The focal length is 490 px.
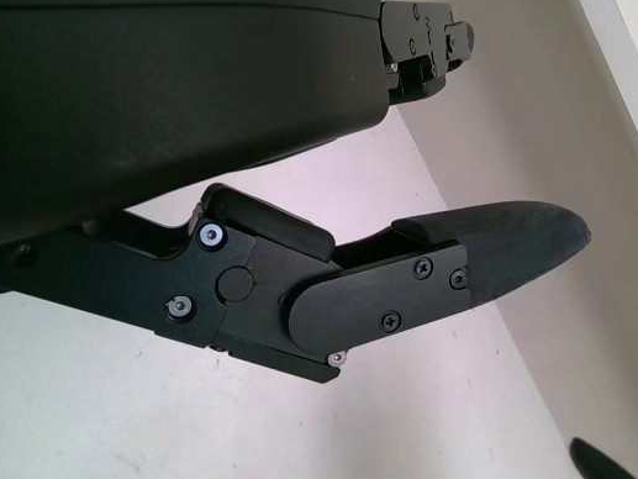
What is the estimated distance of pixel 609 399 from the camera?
60.4 centimetres

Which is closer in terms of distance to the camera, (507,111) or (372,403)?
(372,403)

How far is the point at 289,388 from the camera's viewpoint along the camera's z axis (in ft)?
0.91

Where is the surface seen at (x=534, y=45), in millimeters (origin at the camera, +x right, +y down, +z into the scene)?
(225, -203, 484)

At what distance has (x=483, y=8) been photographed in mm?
499

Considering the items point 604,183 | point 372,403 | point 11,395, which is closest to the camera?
point 11,395

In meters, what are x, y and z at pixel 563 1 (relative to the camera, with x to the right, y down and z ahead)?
(0.238, -0.232, 0.450)

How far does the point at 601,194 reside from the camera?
19.99 inches

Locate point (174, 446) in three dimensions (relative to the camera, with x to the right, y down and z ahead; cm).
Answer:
(-6.1, 8.7, 21.0)

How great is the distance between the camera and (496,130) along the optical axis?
54.9cm

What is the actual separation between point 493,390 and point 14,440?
45.8cm

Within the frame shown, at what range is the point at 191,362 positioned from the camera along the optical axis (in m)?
0.23

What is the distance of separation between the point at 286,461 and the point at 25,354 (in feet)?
0.45

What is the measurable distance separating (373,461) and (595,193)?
386 millimetres

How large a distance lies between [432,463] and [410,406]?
4.4cm

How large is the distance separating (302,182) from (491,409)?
30.6cm

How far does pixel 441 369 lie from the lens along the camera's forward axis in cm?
43.3

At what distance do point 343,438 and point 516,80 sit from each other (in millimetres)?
416

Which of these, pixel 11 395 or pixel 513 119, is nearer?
pixel 11 395

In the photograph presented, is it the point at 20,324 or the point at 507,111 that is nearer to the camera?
the point at 20,324

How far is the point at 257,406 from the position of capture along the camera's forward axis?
25.3 cm

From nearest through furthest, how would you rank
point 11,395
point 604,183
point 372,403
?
point 11,395
point 372,403
point 604,183

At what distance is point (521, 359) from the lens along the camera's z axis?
632 mm
